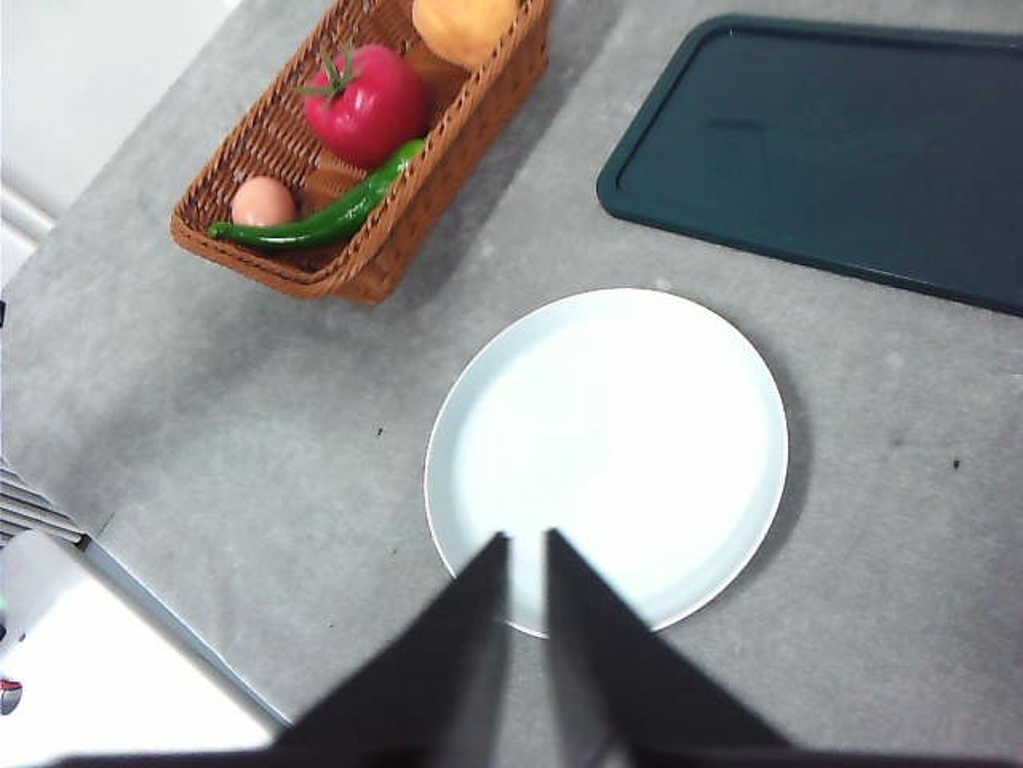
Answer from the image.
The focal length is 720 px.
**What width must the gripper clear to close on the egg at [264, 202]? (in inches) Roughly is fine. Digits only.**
2

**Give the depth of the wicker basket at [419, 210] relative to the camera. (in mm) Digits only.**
473

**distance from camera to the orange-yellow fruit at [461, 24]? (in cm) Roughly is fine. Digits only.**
48

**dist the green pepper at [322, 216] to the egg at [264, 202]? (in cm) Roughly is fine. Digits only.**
7

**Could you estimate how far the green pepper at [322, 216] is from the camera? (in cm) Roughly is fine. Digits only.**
50

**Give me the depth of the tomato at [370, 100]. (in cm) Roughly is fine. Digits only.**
49

